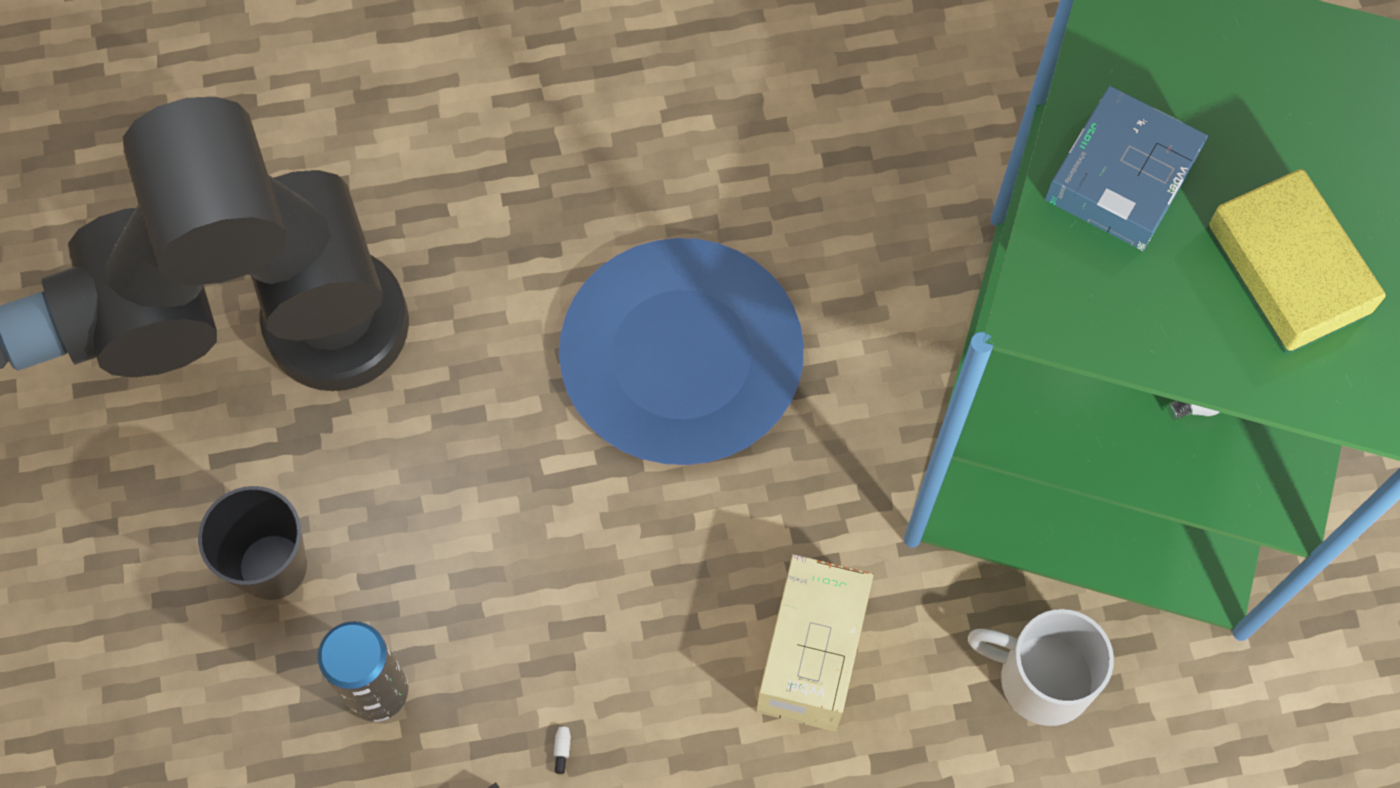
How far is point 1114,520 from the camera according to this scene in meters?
1.698

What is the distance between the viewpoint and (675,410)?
1.736 m

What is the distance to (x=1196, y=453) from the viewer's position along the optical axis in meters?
1.488

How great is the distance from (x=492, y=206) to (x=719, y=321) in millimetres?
236

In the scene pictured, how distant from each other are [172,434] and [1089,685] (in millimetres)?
813

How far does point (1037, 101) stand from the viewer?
158.8 cm

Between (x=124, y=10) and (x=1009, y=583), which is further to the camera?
(x=124, y=10)

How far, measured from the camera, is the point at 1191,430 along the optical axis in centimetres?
149.5

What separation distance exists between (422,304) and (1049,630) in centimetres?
61.7

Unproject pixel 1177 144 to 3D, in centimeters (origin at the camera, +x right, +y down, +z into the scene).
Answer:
(31.2, -16.3, 130.2)

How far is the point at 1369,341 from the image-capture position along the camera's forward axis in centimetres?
128.5

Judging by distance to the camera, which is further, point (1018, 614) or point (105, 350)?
point (1018, 614)

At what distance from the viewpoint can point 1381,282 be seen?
1.299 m

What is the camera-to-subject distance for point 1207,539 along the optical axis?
1.692 metres

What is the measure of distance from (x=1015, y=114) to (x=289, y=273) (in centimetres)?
69.6

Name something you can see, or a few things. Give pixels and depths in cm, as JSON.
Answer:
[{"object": "box", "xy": [814, 643], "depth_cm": 158.7}, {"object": "can", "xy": [363, 671], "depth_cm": 152.1}]

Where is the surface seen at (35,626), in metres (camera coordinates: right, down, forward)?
(-0.558, 0.195, 1.670)
